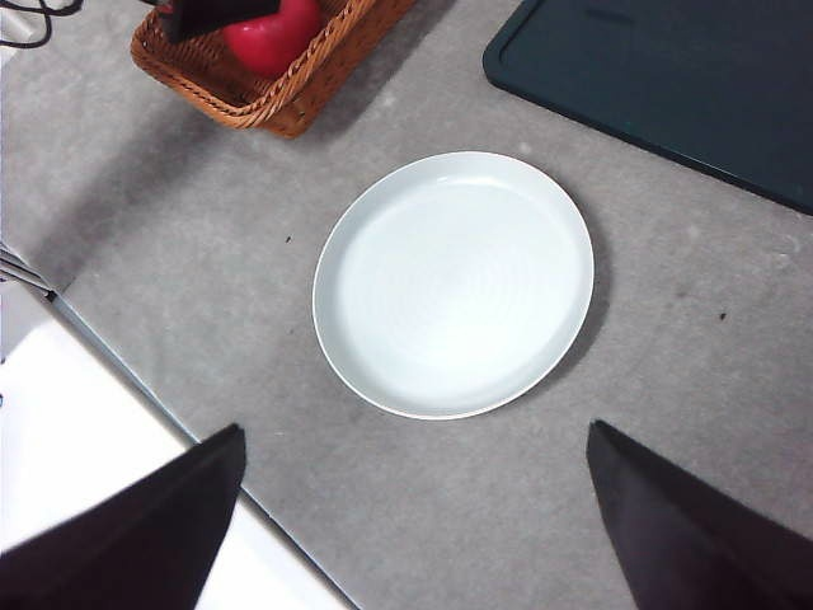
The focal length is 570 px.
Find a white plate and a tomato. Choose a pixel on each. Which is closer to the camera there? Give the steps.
White plate: pixel (452, 285), depth ≈ 38.0 cm
Tomato: pixel (267, 43), depth ≈ 45.0 cm
Depths: 38.0 < 45.0
Answer: white plate
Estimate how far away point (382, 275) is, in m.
0.399
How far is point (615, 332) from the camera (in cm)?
34.0
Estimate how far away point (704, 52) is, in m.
0.382
